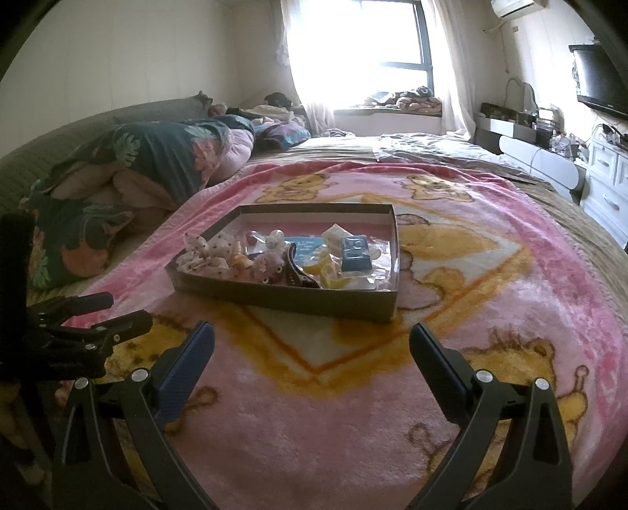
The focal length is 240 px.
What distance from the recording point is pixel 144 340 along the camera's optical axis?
226mm

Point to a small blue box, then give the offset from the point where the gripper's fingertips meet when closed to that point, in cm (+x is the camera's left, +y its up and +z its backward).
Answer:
(356,252), offset (-4.5, 4.2, -11.6)

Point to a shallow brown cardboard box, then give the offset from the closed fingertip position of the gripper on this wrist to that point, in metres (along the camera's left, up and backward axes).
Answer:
(291, 300), offset (0.022, -0.007, -0.117)

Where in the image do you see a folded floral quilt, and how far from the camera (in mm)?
(156, 156), 494 mm

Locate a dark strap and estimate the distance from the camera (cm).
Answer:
(292, 269), 27.4 cm

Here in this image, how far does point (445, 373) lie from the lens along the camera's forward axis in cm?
7.2

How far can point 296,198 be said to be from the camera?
0.561m

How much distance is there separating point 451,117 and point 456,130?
0.164 metres

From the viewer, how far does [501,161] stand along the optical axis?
2.706ft

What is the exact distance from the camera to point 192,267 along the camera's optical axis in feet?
0.958

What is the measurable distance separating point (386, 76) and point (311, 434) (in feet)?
11.620

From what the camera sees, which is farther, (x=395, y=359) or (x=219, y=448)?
(x=395, y=359)

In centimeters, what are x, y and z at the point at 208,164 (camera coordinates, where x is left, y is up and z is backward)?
(30.9, 28.1, -63.7)

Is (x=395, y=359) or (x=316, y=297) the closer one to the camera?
(x=395, y=359)

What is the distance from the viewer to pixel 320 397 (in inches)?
6.57

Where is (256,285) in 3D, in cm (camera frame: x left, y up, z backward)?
(5.8, -2.8, -24.6)

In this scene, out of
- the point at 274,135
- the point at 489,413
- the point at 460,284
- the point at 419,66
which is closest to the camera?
the point at 489,413

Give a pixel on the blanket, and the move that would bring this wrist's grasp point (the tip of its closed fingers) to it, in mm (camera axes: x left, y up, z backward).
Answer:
(490,274), offset (-242, 14, -132)

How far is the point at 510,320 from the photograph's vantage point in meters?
0.192

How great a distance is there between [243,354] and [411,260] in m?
0.248

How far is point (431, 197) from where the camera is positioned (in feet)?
1.613

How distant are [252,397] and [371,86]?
132.18 inches
